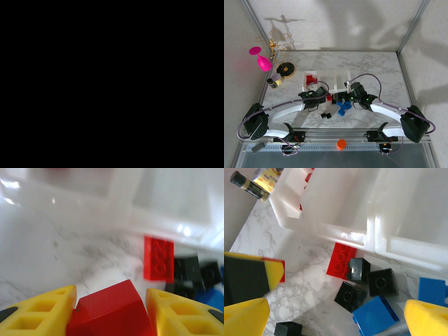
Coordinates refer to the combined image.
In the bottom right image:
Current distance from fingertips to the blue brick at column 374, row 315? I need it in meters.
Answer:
0.081
